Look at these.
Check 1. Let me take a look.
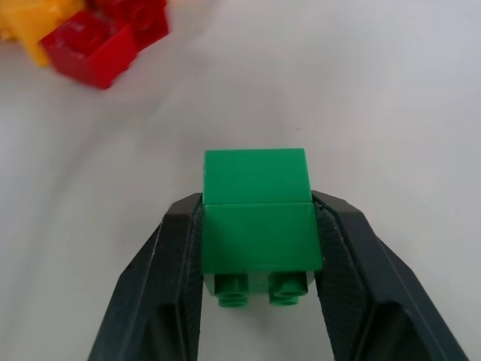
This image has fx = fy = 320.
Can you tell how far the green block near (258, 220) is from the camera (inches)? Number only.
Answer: 3.4
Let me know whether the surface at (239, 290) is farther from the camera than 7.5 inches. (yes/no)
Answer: no
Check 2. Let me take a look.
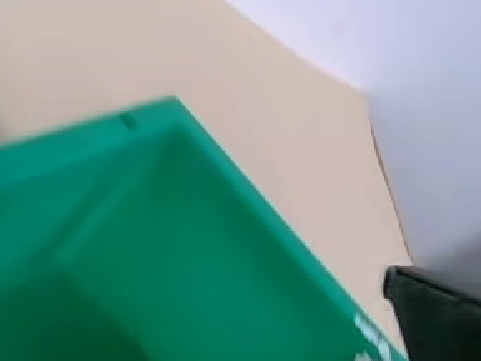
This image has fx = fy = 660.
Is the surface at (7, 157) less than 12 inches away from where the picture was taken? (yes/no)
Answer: yes
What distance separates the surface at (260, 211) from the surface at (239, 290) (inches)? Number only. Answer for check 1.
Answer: 0.9
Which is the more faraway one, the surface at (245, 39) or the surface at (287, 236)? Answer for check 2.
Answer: surface at (245, 39)
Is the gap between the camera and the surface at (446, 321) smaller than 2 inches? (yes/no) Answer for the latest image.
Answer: no
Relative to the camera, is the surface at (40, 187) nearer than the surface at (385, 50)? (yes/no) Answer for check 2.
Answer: yes
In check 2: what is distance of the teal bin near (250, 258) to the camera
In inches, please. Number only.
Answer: 9.4
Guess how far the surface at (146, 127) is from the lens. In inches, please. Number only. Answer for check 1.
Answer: 6.0
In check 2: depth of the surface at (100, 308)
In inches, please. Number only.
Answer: 10.1
